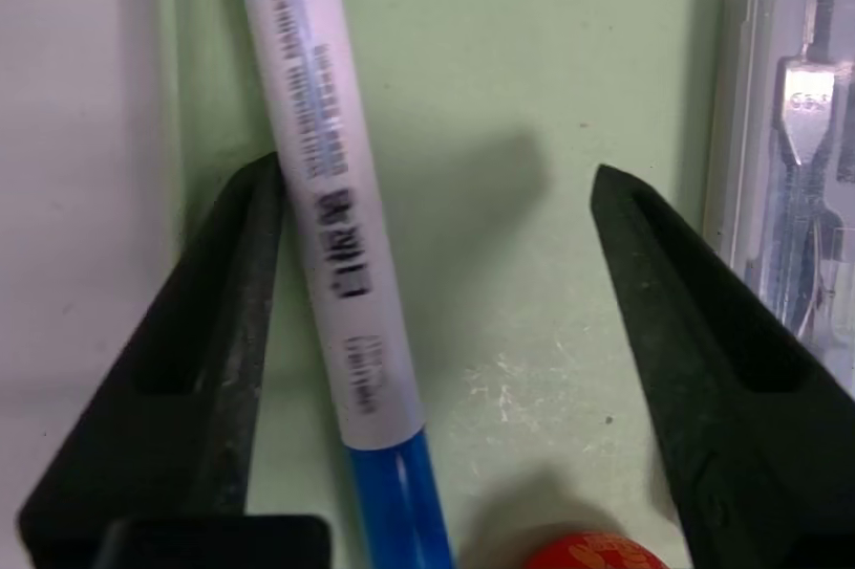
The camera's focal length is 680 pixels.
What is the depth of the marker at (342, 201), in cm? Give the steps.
Physical size ≈ 1.3 cm
Edge pixels: (294, 211), (378, 194)
Size in pixels = √((378 − 294)² + (211 − 194)²) = 86 px
Depth = focal length × physical size / size in pixels = 680 × 1.3 / 86 = 10.3 cm
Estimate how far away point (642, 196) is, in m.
0.102
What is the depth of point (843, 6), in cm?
12.5
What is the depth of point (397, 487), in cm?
11.3
